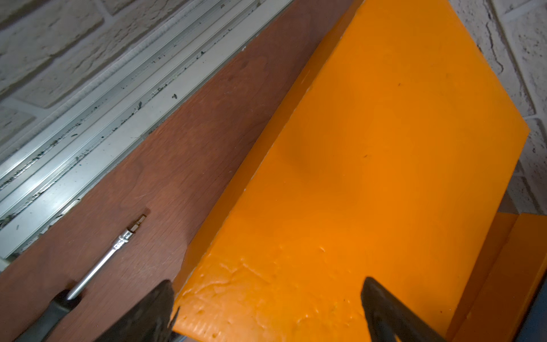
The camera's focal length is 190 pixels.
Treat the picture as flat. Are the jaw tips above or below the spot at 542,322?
Above
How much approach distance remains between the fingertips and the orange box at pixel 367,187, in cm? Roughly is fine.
About 7 centimetres
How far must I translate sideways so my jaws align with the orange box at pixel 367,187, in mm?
79 millimetres to the right
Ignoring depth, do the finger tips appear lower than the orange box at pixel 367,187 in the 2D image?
Yes
